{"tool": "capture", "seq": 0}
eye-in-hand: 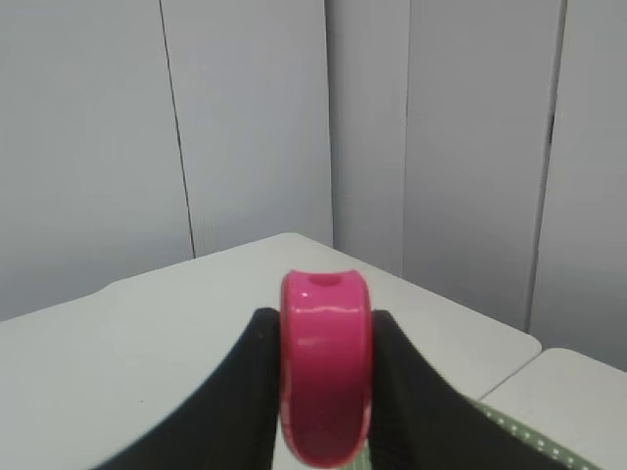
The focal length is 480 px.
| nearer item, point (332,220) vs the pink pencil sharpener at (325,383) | the pink pencil sharpener at (325,383) |
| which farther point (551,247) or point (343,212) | point (343,212) |
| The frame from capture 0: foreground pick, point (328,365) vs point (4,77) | point (328,365) |
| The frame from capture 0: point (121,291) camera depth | 84.7 cm |
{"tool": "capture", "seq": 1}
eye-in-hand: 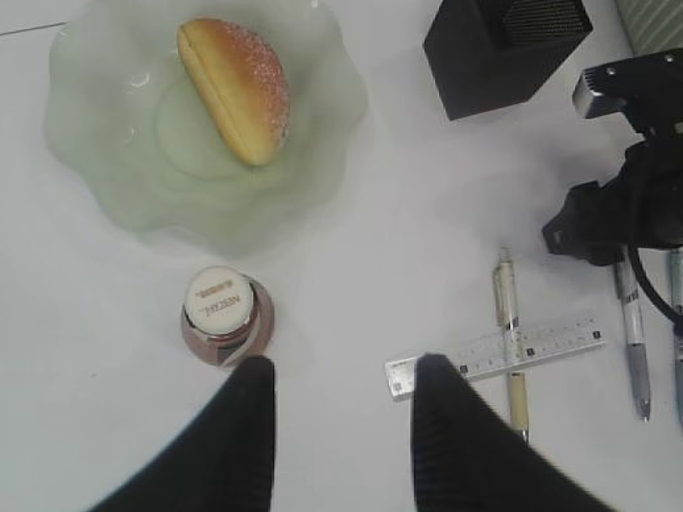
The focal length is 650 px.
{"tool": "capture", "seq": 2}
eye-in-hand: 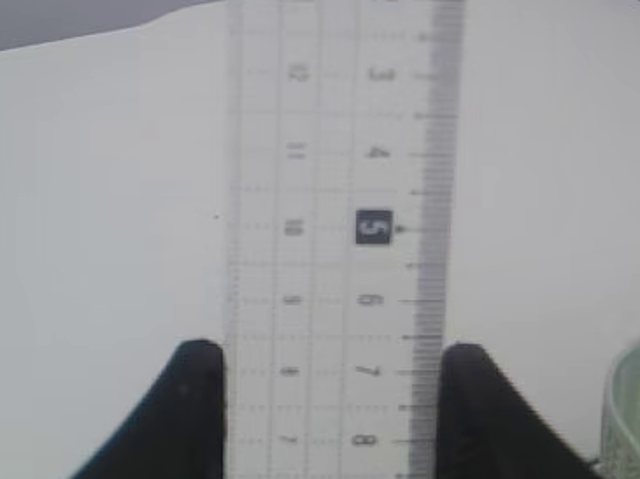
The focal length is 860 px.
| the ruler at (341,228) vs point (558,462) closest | point (558,462) |
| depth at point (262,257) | 10.9 cm |
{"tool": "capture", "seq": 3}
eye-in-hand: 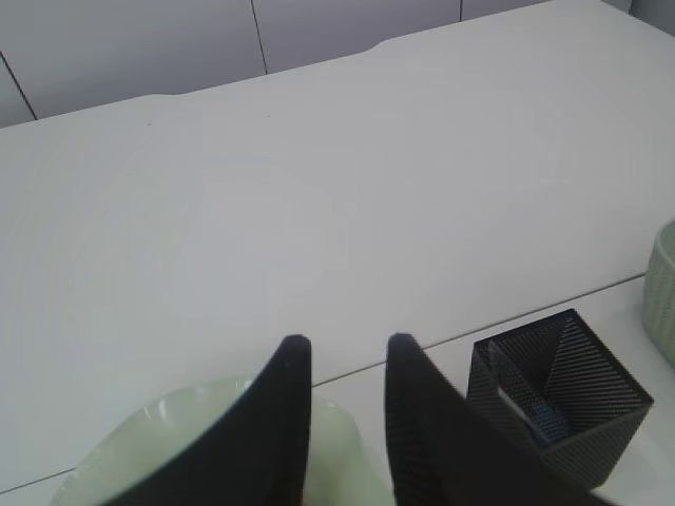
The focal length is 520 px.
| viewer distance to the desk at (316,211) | 60.2 cm |
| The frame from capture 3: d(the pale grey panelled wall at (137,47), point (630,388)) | 86.2 cm |
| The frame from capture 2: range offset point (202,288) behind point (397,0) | 38.1 cm |
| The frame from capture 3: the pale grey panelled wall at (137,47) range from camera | 87.2 cm |
